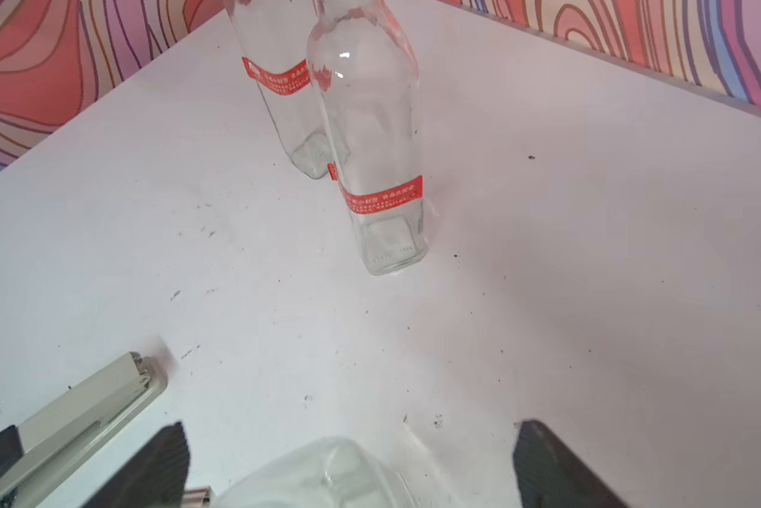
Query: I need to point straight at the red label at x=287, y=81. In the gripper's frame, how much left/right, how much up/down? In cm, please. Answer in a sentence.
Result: The in-plane displacement from the gripper axis to the red label at x=287, y=81 amounts to 5.7 cm left and 2.9 cm up.
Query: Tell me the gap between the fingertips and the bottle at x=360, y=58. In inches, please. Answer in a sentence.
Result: The gap between the jaw tips and the bottle at x=360, y=58 is about 6.4 in.
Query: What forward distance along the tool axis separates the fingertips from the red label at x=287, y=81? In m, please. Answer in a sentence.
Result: Along the tool axis, the red label at x=287, y=81 sits beyond the tool tip by 0.276 m.
